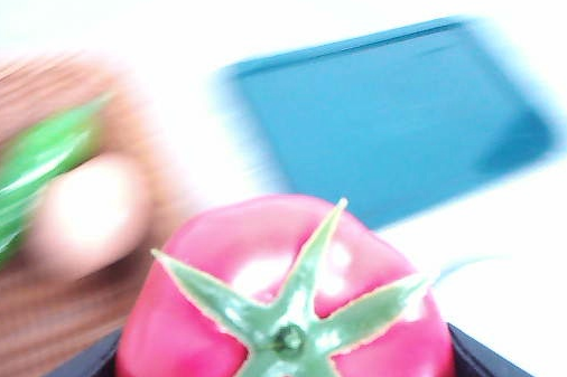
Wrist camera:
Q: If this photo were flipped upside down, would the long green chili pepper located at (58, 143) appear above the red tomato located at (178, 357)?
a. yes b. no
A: b
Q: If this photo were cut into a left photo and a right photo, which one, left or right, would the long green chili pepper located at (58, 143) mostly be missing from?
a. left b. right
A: b
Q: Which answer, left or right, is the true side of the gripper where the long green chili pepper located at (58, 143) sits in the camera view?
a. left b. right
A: a
